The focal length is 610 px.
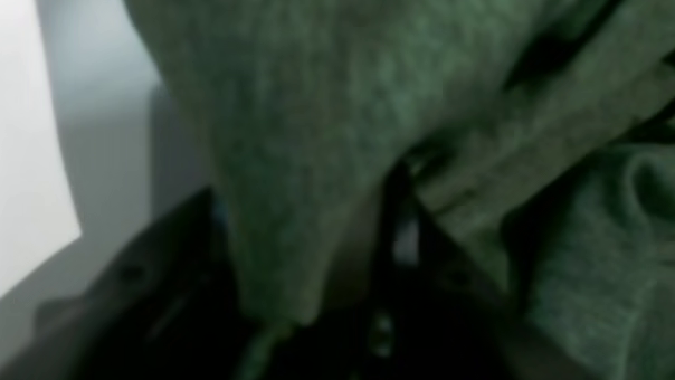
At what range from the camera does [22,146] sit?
9.2 centimetres

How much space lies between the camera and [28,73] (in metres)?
0.091

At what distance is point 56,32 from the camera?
0.092 m

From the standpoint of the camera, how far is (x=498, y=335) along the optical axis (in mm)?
75

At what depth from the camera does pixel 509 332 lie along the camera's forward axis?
0.249ft
